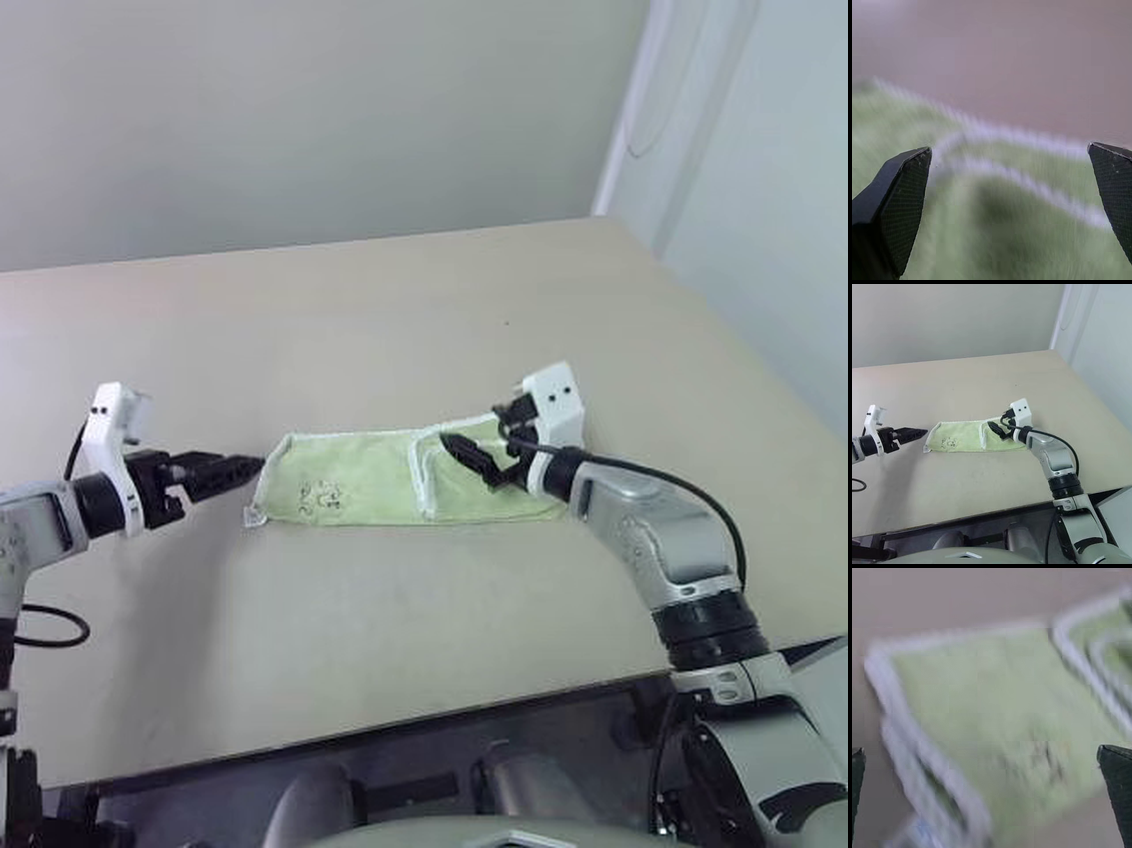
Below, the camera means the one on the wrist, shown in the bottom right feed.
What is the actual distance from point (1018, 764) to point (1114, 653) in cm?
14.2

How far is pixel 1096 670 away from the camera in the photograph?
260 mm

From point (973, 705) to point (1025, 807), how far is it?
6.3 centimetres

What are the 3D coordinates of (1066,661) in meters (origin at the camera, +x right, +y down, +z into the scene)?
(0.052, -0.033, 0.259)

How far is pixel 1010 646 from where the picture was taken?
0.810 feet

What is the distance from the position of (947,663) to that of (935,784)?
79 millimetres

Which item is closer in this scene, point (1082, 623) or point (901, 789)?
point (901, 789)

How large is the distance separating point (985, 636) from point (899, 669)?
0.075 m

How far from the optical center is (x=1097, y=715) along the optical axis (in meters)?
0.237

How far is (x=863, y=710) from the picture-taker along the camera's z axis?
17.1cm

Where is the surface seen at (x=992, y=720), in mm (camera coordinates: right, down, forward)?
(0, 7, 195)

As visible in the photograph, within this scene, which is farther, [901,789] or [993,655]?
[993,655]

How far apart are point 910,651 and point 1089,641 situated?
144 mm

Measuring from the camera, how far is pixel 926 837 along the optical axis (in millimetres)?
146

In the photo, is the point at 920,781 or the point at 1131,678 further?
the point at 1131,678

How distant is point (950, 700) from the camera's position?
0.192m

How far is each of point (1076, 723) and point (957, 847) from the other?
113mm

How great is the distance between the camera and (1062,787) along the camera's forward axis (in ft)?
0.617

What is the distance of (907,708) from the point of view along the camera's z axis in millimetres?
176

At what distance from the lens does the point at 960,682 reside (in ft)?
0.671

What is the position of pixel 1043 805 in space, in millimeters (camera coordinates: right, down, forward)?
(25, 49, 175)
